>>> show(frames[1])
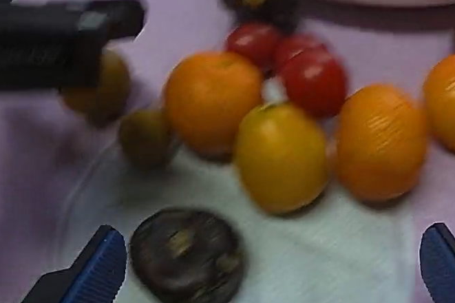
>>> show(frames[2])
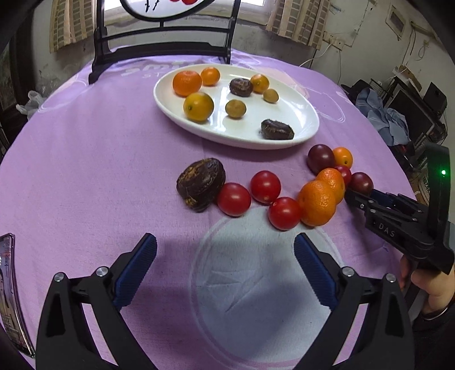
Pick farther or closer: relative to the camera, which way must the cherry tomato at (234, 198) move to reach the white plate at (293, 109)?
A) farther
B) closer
A
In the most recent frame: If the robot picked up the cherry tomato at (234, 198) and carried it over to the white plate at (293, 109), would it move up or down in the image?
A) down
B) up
B
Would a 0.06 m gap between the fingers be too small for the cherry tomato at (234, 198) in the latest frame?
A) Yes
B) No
B
